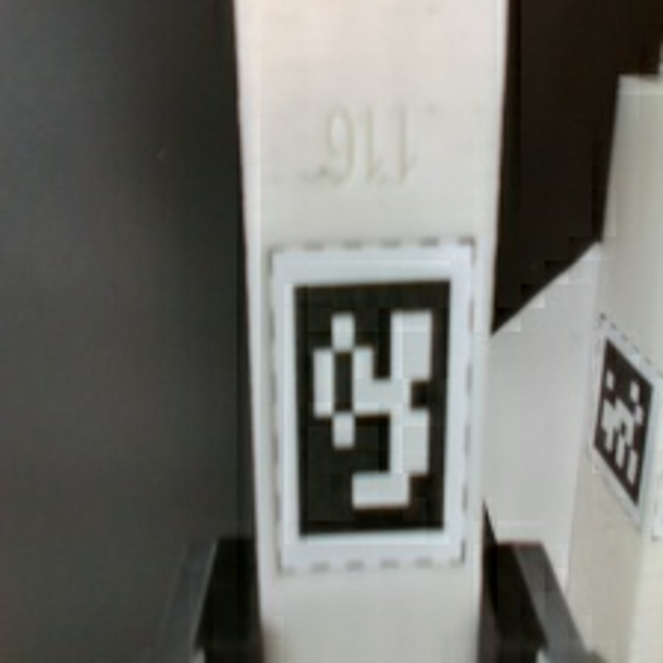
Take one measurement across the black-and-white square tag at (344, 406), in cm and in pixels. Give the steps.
Real span ≈ 2.7 cm
Opposite edges: (276, 408), (468, 403)
Span in pixels = √((468 - 276)² + (408 - 403)²) = 192 px
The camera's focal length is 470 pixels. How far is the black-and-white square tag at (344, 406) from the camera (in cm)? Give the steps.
Distance = focal length · real span / span in pixels = 470 · 2.7 / 192 = 6.6 cm
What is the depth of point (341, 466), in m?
0.067
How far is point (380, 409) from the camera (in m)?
0.066
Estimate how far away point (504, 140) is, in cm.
13.1
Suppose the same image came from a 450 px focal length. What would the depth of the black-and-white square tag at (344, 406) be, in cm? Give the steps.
Distance = focal length · real span / span in pixels = 450 · 2.7 / 192 = 6.3 cm
